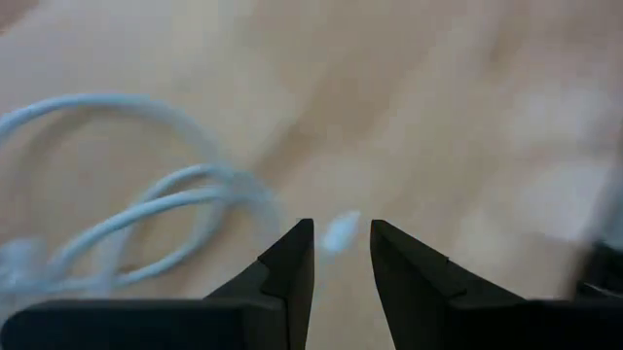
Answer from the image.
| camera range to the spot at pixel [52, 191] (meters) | 0.111 |
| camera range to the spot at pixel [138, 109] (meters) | 0.123 |
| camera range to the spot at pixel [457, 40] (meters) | 0.209 |
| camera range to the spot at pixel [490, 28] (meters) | 0.224 |
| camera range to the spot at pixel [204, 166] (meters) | 0.136 |
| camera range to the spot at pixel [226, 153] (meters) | 0.140 |
